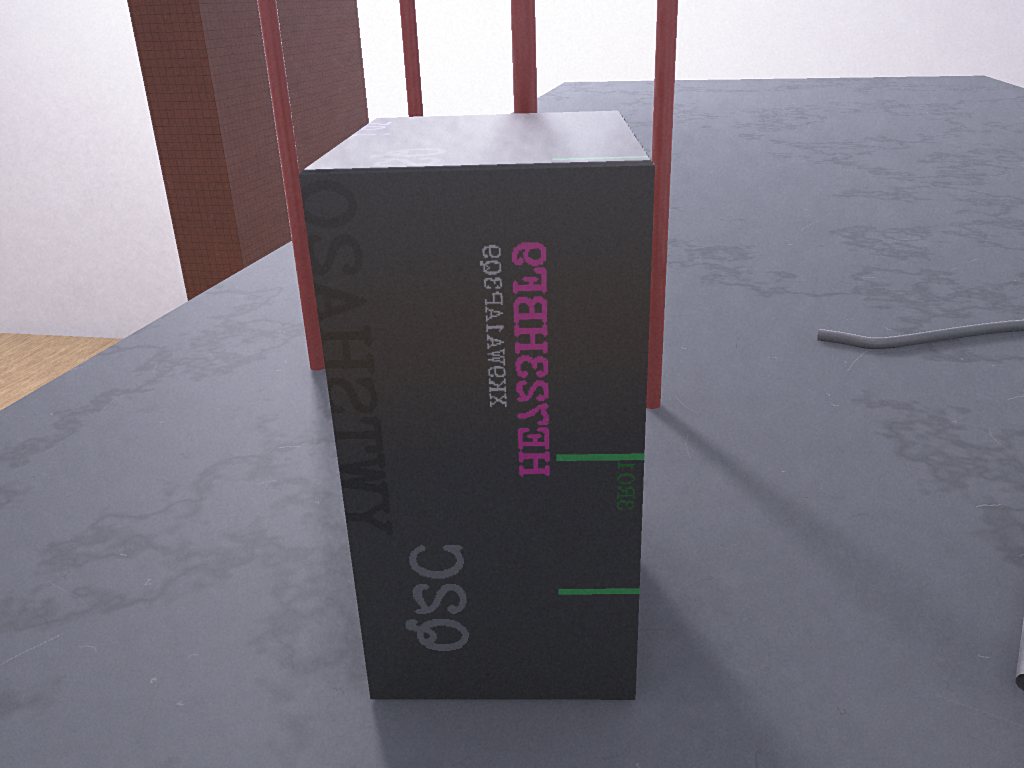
point (x=566, y=406) or point (x=483, y=693) nearer camera	point (x=566, y=406)
point (x=402, y=93) or the box located at (x=489, y=396) nearer camera	box located at (x=489, y=396)
point (x=833, y=16) or point (x=524, y=517) nearer camera	point (x=524, y=517)
